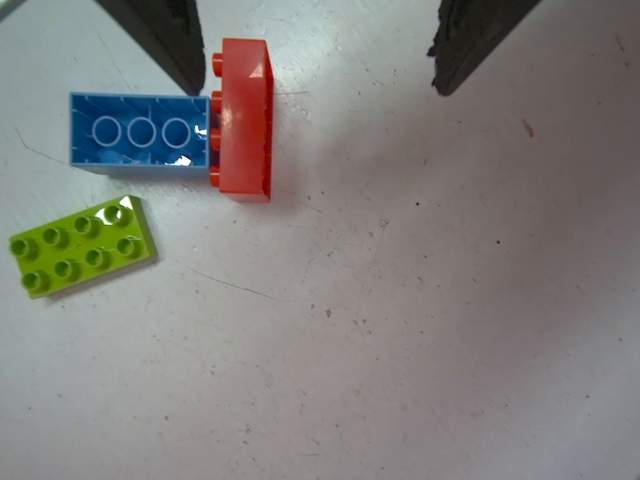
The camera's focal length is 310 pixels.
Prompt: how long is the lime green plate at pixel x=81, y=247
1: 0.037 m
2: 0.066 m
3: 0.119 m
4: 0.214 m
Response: 2

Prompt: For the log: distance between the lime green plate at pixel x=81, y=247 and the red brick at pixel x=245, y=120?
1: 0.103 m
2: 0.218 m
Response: 1

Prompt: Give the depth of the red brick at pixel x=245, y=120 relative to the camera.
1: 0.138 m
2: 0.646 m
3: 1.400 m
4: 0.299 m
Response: 1

